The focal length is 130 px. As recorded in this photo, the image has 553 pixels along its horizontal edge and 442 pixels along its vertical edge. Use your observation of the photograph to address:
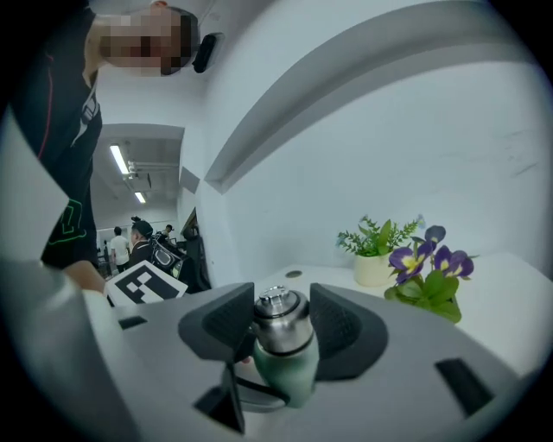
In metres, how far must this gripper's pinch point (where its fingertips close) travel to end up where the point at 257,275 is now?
0.82

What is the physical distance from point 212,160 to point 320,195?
0.80m

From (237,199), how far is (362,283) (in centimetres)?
88.2

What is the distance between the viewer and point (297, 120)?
1.597 feet

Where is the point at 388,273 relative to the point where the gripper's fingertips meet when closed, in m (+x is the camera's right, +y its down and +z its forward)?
(0.258, 0.073, 0.137)

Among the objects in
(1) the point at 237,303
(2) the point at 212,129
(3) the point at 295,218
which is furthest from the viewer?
(2) the point at 212,129

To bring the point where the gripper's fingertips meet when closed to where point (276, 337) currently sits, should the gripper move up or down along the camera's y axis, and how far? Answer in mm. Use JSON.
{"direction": "down", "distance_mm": 47}

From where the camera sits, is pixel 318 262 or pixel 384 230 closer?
pixel 384 230

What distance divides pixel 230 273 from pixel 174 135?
1.56 m

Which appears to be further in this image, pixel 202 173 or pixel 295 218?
pixel 202 173

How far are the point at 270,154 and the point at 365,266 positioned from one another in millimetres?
628

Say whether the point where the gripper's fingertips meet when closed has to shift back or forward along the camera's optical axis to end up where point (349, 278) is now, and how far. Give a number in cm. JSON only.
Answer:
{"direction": "forward", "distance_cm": 23.2}

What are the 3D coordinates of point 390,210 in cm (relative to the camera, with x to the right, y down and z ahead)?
(31.4, -2.8, 31.2)

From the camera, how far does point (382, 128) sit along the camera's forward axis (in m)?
0.28

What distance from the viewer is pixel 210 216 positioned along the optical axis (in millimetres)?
1036

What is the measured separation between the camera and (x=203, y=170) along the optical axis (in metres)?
1.03

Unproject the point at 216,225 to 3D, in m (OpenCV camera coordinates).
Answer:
(-0.560, 0.050, 1.054)

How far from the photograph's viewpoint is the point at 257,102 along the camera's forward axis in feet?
1.44

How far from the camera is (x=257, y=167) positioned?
2.352 ft

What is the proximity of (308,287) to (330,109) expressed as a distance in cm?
62.0

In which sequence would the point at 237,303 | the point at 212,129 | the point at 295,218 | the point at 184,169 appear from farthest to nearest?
the point at 184,169 > the point at 212,129 > the point at 295,218 > the point at 237,303

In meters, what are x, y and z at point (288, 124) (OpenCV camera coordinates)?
(0.031, -0.443, 0.527)

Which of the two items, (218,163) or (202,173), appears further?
(202,173)

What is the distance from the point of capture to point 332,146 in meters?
0.41

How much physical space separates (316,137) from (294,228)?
0.39 m

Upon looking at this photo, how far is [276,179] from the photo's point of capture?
61.8 cm

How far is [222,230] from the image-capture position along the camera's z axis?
1073mm
